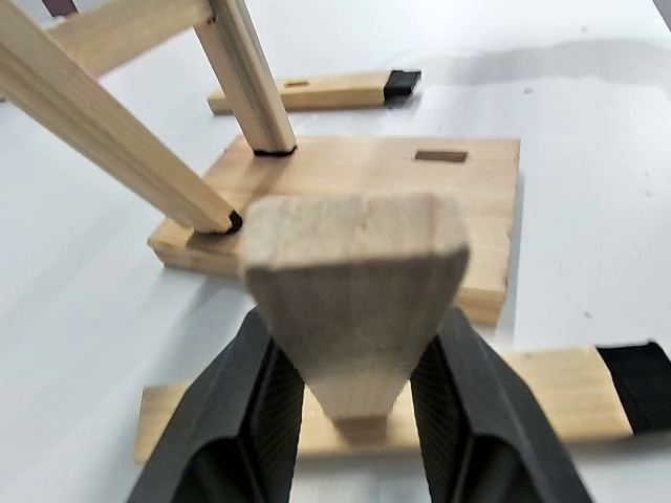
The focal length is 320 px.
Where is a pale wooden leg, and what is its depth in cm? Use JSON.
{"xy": [43, 81], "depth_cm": 11.5}
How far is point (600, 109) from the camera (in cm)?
26.0
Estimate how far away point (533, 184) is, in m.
0.22
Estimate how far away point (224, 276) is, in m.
0.21
